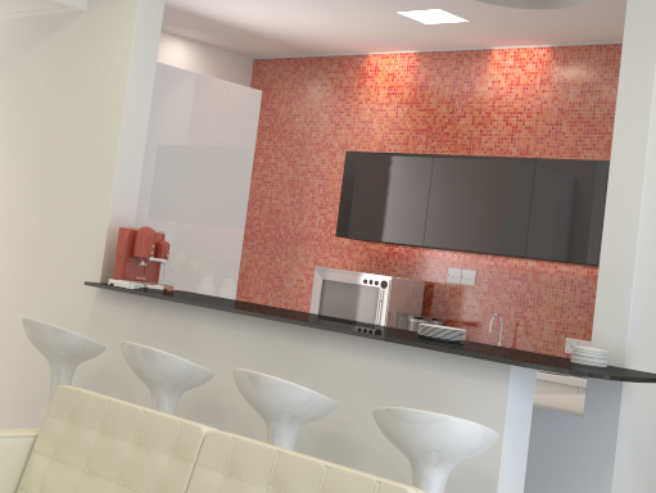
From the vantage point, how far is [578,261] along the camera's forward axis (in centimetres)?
743

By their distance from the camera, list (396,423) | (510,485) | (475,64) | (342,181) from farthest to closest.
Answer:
(342,181) > (475,64) > (510,485) > (396,423)

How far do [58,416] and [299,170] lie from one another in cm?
568

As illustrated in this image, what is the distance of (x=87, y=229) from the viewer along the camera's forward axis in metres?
6.26

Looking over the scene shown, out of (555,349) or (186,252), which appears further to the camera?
(555,349)

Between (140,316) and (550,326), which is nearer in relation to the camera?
(140,316)

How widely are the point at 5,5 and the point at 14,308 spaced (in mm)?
1818

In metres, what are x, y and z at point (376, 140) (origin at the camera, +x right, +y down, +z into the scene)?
(0.38, -0.83, 8.98)

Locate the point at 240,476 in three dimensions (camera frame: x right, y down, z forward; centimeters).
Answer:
(-26, 68, 339)

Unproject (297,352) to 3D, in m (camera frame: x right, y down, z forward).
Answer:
(-0.14, 0.48, 5.20)

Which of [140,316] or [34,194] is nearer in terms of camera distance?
[140,316]

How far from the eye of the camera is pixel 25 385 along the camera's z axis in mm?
6491

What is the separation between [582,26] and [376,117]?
2.05 m

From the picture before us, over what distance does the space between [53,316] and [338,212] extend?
3.30 m

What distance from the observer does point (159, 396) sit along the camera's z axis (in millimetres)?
5154

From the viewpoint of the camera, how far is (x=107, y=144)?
622 centimetres

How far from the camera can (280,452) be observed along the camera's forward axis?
334 cm

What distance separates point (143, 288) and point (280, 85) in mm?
4171

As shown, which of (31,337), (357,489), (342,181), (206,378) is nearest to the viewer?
(357,489)

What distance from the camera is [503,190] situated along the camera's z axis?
7.81 m

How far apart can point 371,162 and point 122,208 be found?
2.78 metres

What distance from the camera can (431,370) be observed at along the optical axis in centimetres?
473

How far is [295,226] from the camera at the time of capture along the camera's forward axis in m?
9.45
